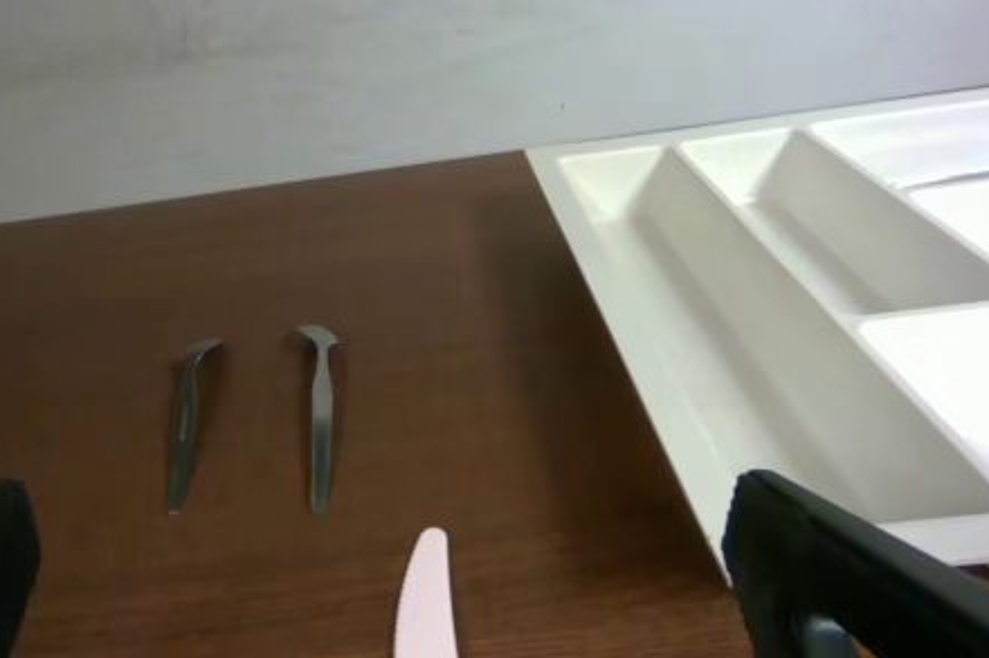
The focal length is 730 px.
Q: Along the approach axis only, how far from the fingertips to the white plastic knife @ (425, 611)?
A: 0.111 m
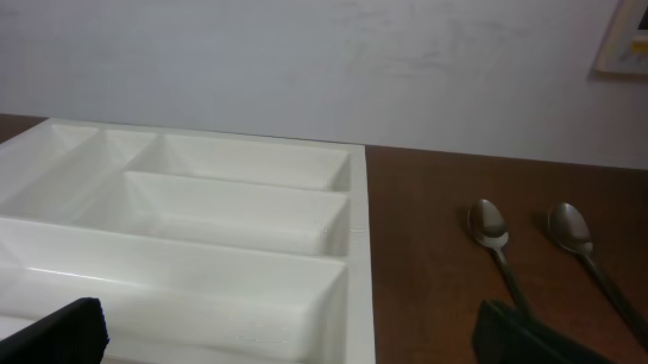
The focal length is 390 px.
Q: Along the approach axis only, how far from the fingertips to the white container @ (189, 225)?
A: 0.285 m
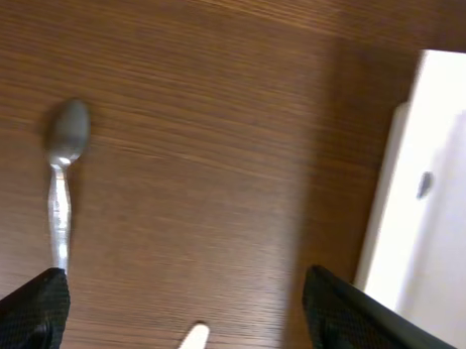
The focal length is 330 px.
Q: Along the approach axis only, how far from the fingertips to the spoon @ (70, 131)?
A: 0.128 m
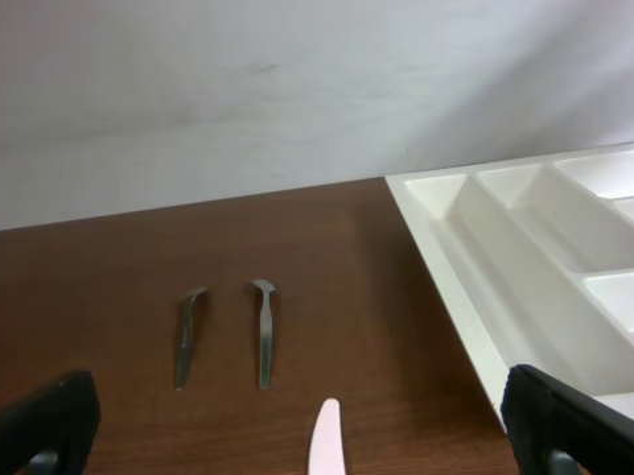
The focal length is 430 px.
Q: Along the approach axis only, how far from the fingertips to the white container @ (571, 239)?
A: 0.298 m
